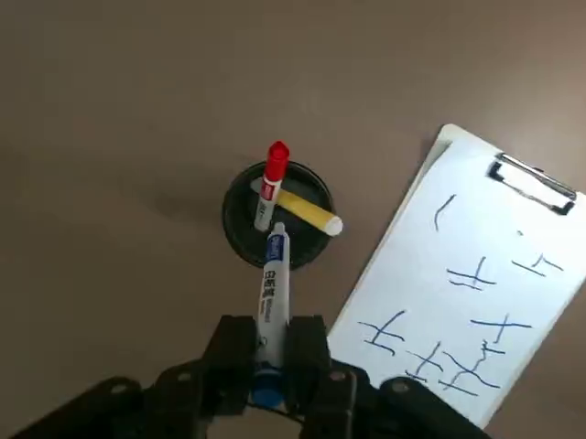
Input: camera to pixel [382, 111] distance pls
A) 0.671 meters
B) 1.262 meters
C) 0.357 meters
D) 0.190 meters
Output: C)
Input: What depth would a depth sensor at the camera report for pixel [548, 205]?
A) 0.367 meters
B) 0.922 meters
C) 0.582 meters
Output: A)
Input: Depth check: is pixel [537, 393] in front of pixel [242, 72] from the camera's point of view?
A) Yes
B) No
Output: B)
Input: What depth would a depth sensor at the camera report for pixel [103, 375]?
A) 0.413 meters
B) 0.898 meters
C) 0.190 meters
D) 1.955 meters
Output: A)
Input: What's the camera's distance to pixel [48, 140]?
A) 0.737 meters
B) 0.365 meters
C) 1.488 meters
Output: B)
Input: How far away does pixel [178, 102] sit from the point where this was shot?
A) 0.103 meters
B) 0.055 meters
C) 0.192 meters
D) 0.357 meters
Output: D)
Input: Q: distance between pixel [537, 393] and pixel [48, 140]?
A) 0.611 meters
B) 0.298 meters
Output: A)
